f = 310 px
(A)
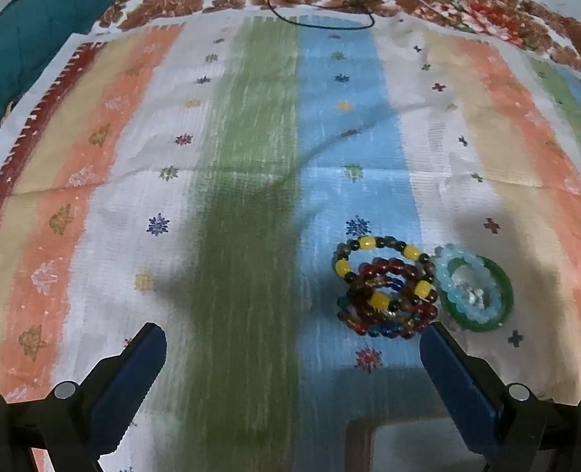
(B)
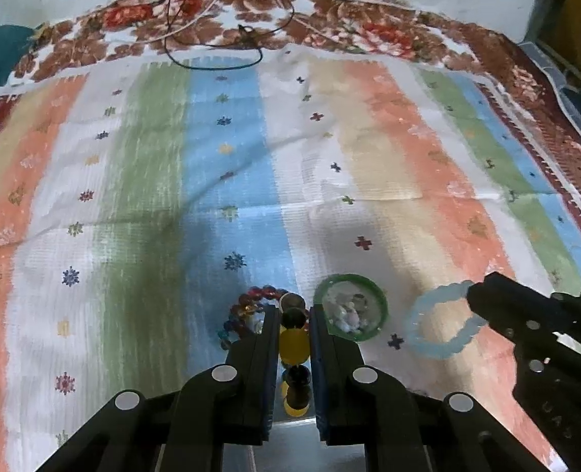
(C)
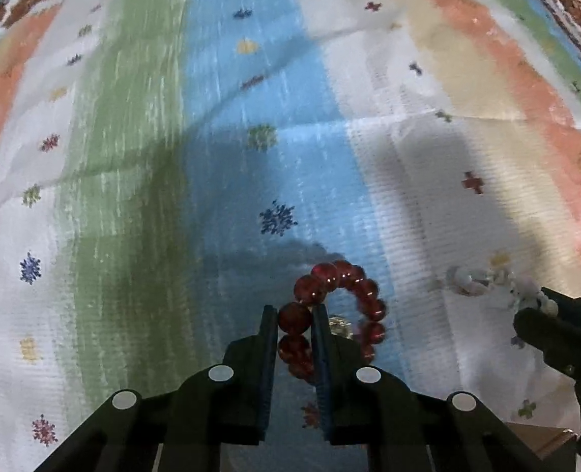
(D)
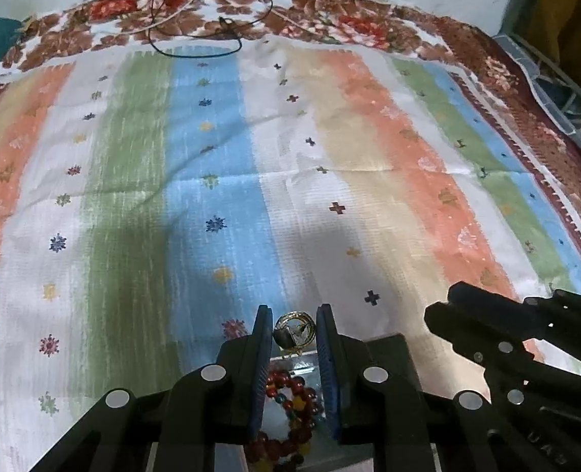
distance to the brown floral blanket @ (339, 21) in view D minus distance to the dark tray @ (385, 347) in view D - 18.4 inches
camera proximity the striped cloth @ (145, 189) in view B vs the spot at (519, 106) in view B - The striped cloth @ (145, 189) in view B
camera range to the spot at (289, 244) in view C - 7.2 inches
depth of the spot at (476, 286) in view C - 6.8 inches
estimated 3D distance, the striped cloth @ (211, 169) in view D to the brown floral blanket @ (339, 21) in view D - 25.0 inches
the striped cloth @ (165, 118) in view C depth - 8.3 inches
